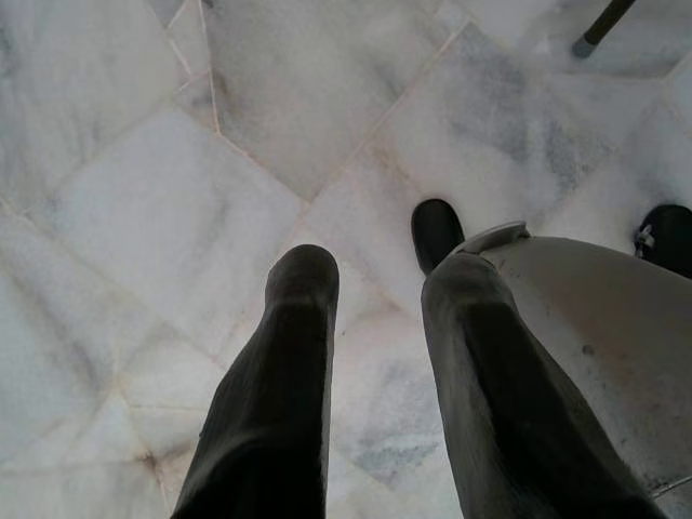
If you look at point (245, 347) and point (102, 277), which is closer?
point (245, 347)

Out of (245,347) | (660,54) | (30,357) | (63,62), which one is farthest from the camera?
(30,357)

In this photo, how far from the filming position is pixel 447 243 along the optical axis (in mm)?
599

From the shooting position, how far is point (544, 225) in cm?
61.6

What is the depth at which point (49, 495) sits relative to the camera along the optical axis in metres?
0.75

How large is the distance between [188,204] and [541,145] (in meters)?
0.51

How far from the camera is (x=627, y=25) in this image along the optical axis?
0.57m

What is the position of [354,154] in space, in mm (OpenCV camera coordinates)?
(8, -144, 622)

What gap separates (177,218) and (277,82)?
0.25m

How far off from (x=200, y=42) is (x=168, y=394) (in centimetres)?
53.1

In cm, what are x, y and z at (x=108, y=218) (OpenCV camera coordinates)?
(-36.3, -5.7, 66.8)

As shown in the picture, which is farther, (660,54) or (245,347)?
(660,54)

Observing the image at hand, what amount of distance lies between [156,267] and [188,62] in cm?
30.3

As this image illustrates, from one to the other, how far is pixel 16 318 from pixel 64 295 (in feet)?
0.31

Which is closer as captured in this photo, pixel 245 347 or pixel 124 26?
pixel 245 347

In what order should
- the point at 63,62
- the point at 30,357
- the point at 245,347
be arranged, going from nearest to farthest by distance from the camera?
the point at 245,347
the point at 63,62
the point at 30,357

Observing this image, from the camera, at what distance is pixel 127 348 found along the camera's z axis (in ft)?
2.28

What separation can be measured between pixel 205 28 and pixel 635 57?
0.58 meters

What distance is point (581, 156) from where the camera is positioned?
23.59 inches

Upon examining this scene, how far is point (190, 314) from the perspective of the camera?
67.6cm

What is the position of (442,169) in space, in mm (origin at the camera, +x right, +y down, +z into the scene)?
(131, -122, 617)

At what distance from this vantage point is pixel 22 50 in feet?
2.13

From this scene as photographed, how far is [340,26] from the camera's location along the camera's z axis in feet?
1.97
